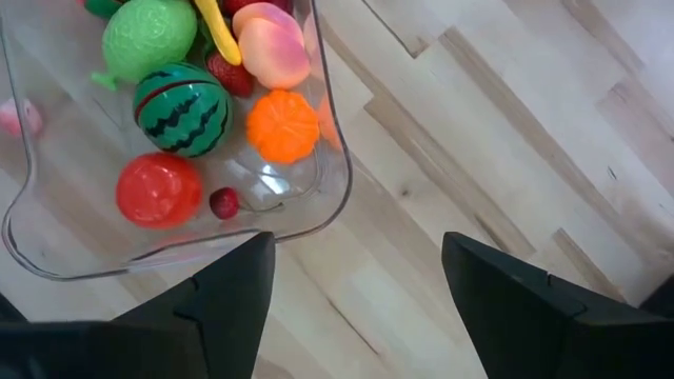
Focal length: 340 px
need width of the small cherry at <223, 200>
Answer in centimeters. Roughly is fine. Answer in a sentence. My estimate is 2 centimetres.
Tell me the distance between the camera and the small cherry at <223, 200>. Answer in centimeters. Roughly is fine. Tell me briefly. Estimated at 25 centimetres.
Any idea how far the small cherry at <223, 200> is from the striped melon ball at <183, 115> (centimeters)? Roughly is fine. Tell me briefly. Roughly 7 centimetres.
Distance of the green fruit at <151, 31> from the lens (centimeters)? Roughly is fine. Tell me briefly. Estimated at 22 centimetres.
